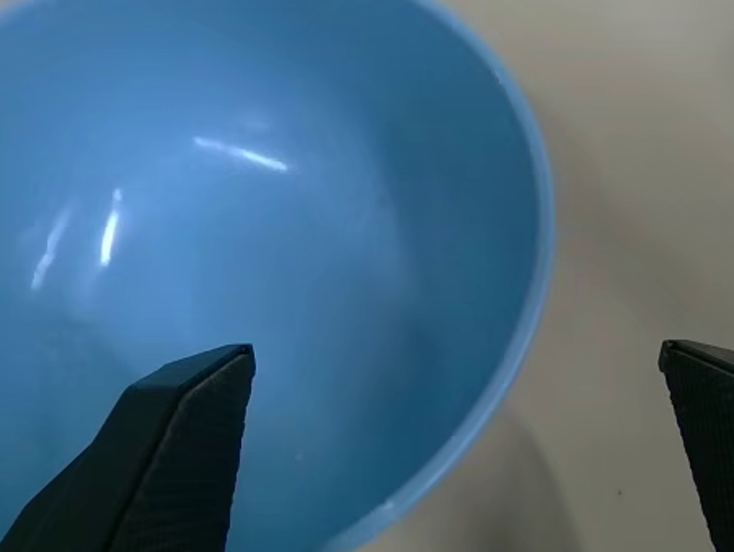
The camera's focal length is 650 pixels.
Operator: Determine the distance from the blue bowl at (x=206, y=240) to the spot at (x=390, y=235). (in millimeters) A rough figure will do. Spell it out.
Robot: Fifty-one millimetres.
Operator: Camera distance of the spot at (x=49, y=196) in millimeters? A rough figure will do. Spell it out.
Robot: One hundred seventy millimetres.
Operator: In this picture, how far from the camera is the blue bowl at (x=206, y=240) in millimeters? A rough figure will do. Spell it out.
Robot: One hundred seventy-seven millimetres.
Operator: How far does the spot at (x=155, y=224) lie from the point of view of this shot in millimeters? A rough figure will do. Spell it out.
Robot: One hundred seventy-eight millimetres.
Operator: Could you estimate how much farther the spot at (x=101, y=267) is from the camera than the spot at (x=97, y=492) in millimeters? A rough figure will do. Spell it out.
Robot: One hundred nine millimetres.
Operator: Tell me if the spot at (x=568, y=525) is nearer to the camera than 56 millimetres.
Robot: No.
